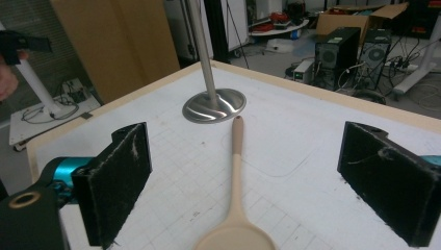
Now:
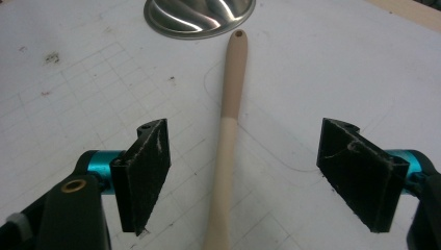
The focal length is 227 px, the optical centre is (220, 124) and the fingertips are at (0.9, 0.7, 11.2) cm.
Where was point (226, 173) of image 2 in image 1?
[237, 181]
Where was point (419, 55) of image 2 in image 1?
[337, 118]
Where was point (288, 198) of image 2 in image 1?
[271, 189]
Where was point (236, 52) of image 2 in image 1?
[237, 125]
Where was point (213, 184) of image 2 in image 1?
[231, 187]
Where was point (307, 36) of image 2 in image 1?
[276, 115]
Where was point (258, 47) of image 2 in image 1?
[249, 123]
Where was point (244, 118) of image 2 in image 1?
[245, 156]
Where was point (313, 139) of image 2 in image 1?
[282, 162]
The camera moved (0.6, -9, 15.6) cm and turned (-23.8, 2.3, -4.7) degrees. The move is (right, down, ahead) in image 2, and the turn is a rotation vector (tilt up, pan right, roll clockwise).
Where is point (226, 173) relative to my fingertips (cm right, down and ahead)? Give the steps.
Match in image 1: (237, 181)
Lens distortion: small
Without the rotation = (237, 181) rotated by (23.8, -2.3, 4.7) degrees = (227, 86)
Shift in y = 86 - 173 = -87 px
Pixels from centre = 86 - 124 = -38 px
Depth = (focal length × move down - pixels from centre × move ahead) / shift = (227 × (-9) - (-38) × 15.6) / (-87) = (-2043 - (-592.8)) / (-87) = -1450.2 / (-87) = 16.7 cm
Right of the camera = (x - centre x) × depth / focal length = (226 - 220) × 16.7 / 227 = 0.4 cm
Down from the camera = (y - centre y) × depth / focal length = (173 - 124) × 16.7 / 227 = 3.6 cm
From the fingertips = (right, down, depth) - fingertips = (0.4, 3.6, 16.7) - (0.9, 0.7, 11.2) = (-0.5, 2.9, 5.5) cm
Between the fingers? no
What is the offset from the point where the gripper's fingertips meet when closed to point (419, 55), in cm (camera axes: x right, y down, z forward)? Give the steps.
Match in image 1: (337, 118)
Lens distortion: small
Without the rotation = (337, 118) rotated by (23.8, -2.3, 4.7) degrees = (340, 29)
Shift in x = 340 - 419 = -79 px
Pixels from centre = 340 - 220 = 120 px
Depth = (focal length × move right - pixels from centre × move ahead) / shift = (227 × 0.6 - 120 × 15.6) / (-79) = (136.2 - 1872) / (-79) = -1735.8 / (-79) = 22.0 cm
Right of the camera ≈ 19.5 cm
Down from the camera ≈ -6.7 cm
From the fingertips = (right, down, depth) - fingertips = (19.5, -6.7, 22.0) - (0.9, 0.7, 11.2) = (18.6, -7.4, 10.8) cm
Between the fingers? no
